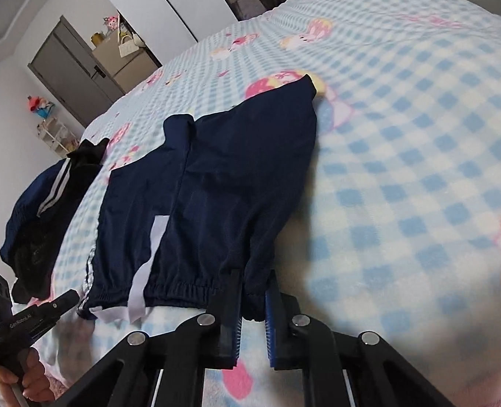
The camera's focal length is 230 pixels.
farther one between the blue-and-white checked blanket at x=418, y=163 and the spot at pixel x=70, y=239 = spot at pixel x=70, y=239
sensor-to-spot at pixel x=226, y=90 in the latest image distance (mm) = 387
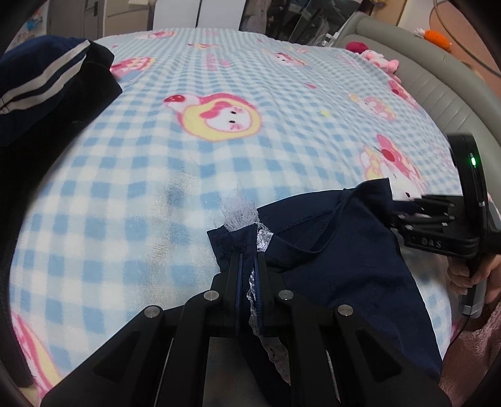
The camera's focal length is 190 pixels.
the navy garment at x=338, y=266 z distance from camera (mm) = 118
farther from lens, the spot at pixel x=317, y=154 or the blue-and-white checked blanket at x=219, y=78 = blue-and-white checked blanket at x=219, y=78
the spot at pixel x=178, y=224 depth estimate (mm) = 119
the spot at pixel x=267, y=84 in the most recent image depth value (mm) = 315
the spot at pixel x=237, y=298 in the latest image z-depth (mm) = 77
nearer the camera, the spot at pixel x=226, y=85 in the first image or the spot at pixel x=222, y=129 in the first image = spot at pixel x=222, y=129 in the first image
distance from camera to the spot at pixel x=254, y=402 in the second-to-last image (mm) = 94
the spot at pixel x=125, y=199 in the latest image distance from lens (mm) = 111
